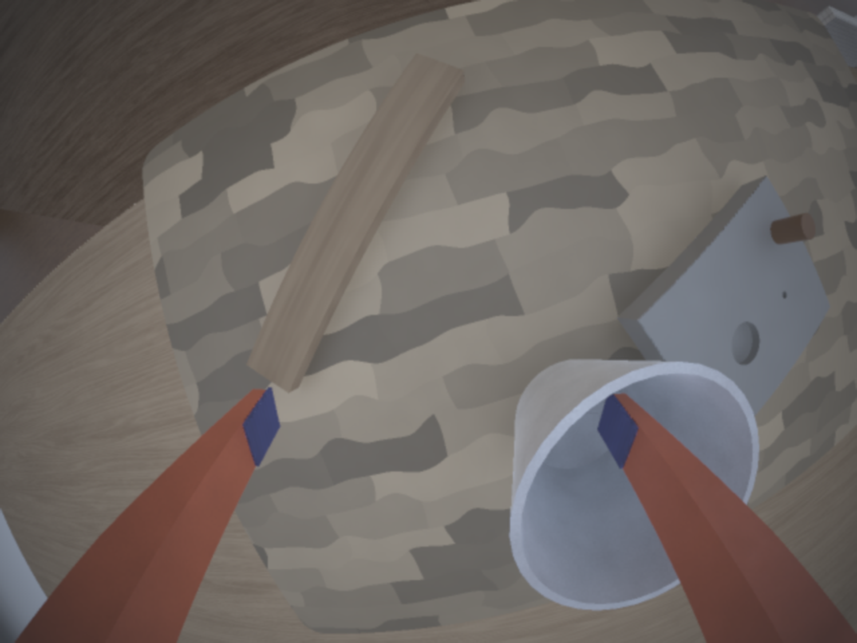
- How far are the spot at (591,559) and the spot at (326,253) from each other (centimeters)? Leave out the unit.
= 17.1
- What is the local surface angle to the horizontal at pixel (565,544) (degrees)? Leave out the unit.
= 81
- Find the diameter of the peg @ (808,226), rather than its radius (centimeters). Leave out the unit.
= 1.3
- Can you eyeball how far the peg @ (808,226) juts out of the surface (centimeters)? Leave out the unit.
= 2.4
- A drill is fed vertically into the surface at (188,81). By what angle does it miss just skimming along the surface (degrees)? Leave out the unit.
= 0
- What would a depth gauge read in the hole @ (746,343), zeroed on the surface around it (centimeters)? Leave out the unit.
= 0.6
